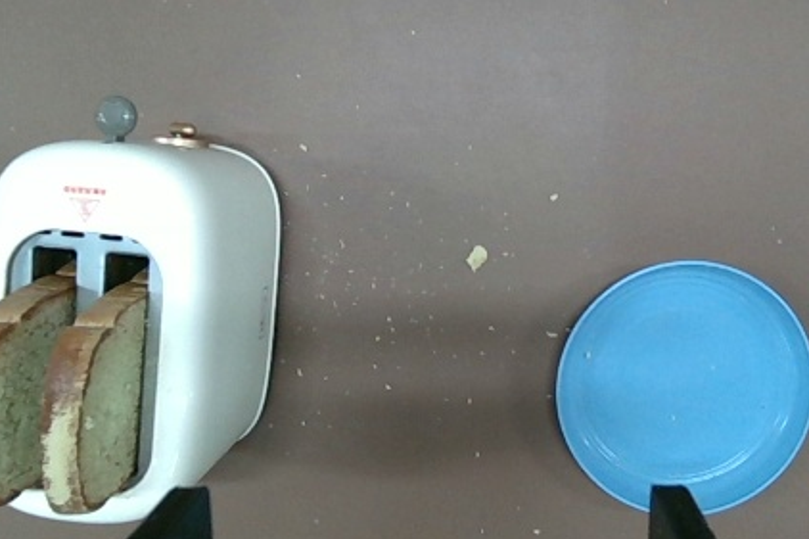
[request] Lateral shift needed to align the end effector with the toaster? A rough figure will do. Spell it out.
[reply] six inches left
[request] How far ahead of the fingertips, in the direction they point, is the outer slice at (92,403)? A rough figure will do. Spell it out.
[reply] eight inches
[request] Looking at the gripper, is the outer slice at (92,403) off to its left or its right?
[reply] left
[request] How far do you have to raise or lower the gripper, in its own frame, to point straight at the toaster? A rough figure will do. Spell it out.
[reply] two inches up
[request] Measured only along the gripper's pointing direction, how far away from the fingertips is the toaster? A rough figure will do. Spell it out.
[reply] ten inches
